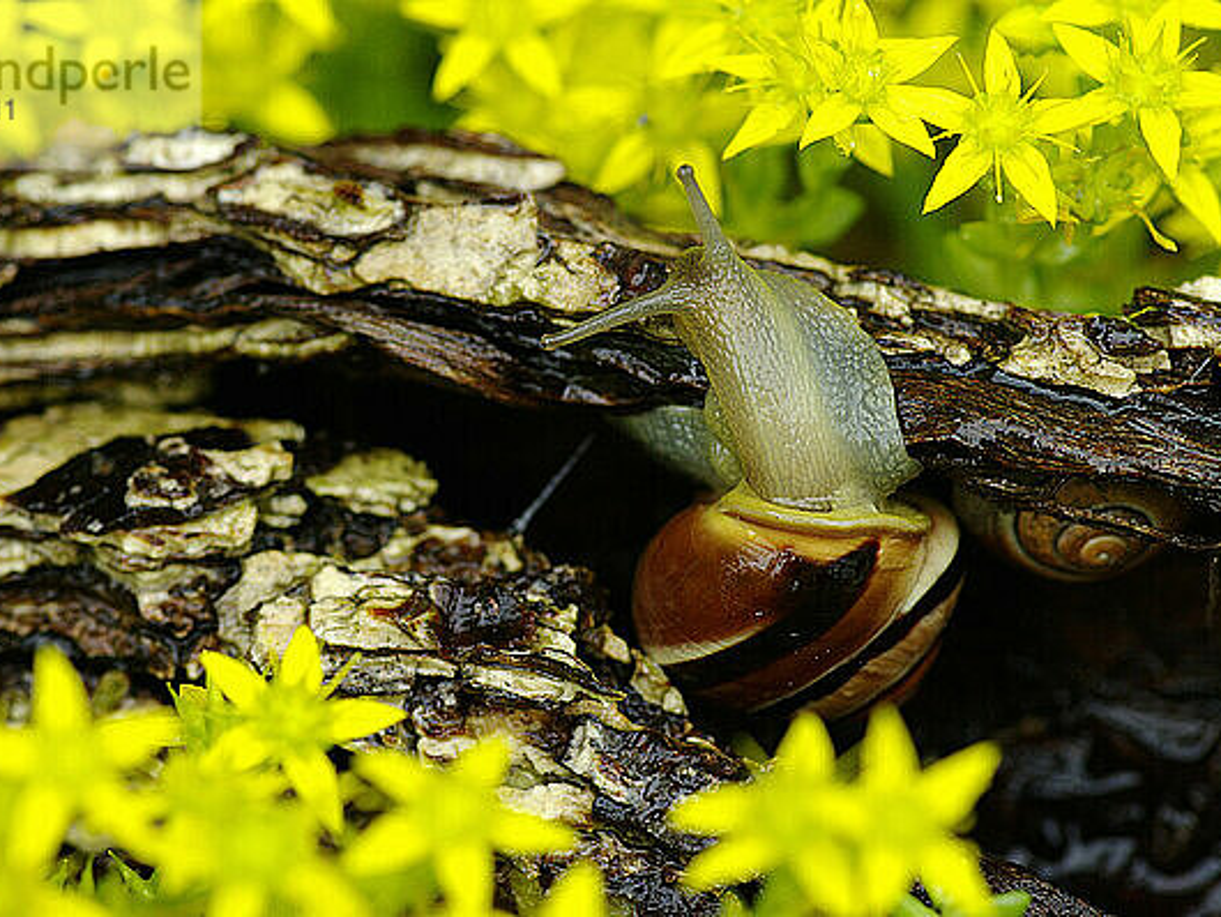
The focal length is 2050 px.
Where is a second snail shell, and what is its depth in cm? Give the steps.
Pixel: (1072, 535)
Opposite edges: (964, 526), (1178, 524)
Size in pixels = sqrt((1178 - 964)^2 + (526 - 524)^2) = 214 px
True size ≈ 1.5 cm
Distance from the camera = focal length * true size / size in pixels = 2050 * 1.5 / 214 = 14.4 cm
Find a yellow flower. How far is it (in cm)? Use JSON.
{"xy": [63, 761], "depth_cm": 11.3}
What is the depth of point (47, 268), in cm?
15.0
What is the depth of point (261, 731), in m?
0.121
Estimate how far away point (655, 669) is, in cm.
14.4
